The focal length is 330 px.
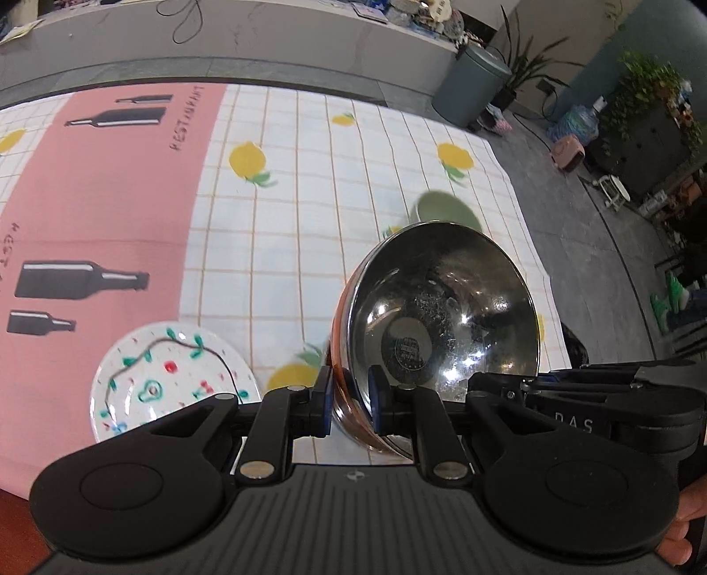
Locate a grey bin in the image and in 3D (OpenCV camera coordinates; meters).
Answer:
[468,84], at (0.524, -0.968, 1.228)

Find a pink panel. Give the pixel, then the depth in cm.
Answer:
(97, 185), 28.6 cm

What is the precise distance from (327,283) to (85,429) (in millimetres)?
280

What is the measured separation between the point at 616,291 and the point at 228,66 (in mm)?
2221

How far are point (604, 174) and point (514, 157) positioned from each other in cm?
128.4

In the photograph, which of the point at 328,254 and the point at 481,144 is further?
the point at 481,144

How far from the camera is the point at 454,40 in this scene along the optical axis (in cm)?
126.1

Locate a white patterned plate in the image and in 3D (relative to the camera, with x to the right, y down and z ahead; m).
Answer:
(168, 376), at (-0.149, 0.065, 0.228)

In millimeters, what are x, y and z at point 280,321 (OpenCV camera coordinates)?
(-69, 25, 304)

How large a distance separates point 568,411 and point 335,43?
156.4 centimetres

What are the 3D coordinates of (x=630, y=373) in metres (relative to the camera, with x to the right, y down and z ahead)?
(0.150, 0.043, 0.128)

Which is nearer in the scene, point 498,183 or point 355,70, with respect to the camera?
point 498,183

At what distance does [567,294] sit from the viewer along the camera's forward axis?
1.172 metres

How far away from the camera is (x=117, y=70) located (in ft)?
2.899

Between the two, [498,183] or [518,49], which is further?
[518,49]

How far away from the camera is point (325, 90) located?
119.3cm

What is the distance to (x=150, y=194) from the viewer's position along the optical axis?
307mm

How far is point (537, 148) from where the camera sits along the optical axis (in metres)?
1.727

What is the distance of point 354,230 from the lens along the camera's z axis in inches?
14.96

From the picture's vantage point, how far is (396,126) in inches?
20.15

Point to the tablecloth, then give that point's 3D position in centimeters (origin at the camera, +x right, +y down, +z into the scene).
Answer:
(274, 221), at (-8.8, -8.0, 34.8)
